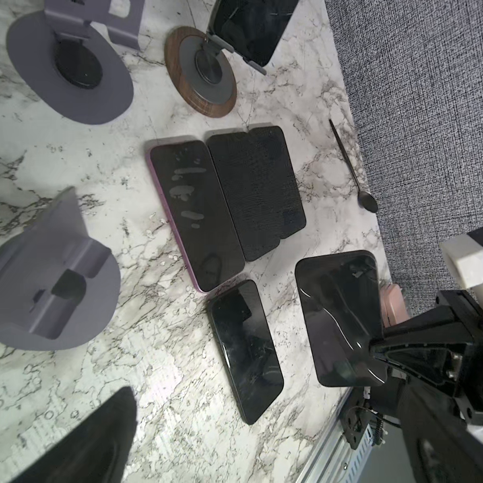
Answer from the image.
Projected onto the approach axis, the distance from the fingertips to the grey phone stand seen at column 42, row 265 comes to 49 mm.
According to the wrist camera, the grey phone stand seen at column 42, row 265 sits relative to the claw's center line at 24 mm up.
The left/right displacement of the dark phone seen at column 235, row 309 relative to the tool tip is 33 mm left.
With respect to the gripper tips, the lateral displacement of the grey phone stand seen at column 42, row 265 is 104 mm left.
